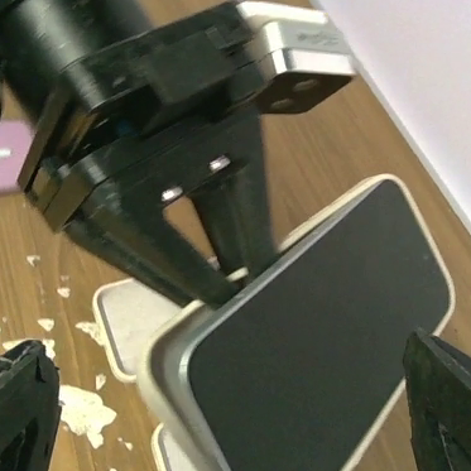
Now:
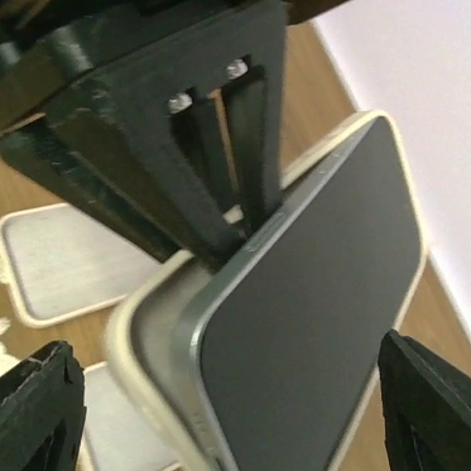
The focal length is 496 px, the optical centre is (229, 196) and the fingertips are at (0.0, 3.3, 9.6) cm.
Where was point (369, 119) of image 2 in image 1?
[373, 183]
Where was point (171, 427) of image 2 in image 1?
[180, 433]
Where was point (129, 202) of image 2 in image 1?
[149, 265]
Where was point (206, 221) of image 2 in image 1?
[204, 276]
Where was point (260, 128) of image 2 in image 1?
[249, 203]
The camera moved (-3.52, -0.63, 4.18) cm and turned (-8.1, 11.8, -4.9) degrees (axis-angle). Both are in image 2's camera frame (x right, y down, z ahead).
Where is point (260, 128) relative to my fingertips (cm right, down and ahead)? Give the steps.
Same point in image 1: (249, 203)
Lens distortion: small
Without the rotation = (249, 203) rotated by (8.1, -11.8, 4.9) degrees = (148, 129)
Shift in x = 148 - 260 = -112 px
Pixels from centre = 148 - 229 = -81 px
Depth = (focal length * move right - pixels from centre * move ahead) / shift = (496 * (-3.52) - (-81) * 4.18) / (-112) = (-1745.92 - (-338.58)) / (-112) = -1407.34 / (-112) = 12.6 cm
Right of the camera = (x - centre x) * depth / focal length = (260 - 229) * 12.6 / 496 = 0.8 cm
Down from the camera = (y - centre y) * depth / focal length = (128 - 196) * 12.6 / 496 = -1.7 cm
From the fingertips = (right, down, depth) - fingertips = (0.8, -1.7, 12.6) - (0.0, 3.3, 9.6) = (0.8, -5.0, 3.0) cm
Between the fingers? no
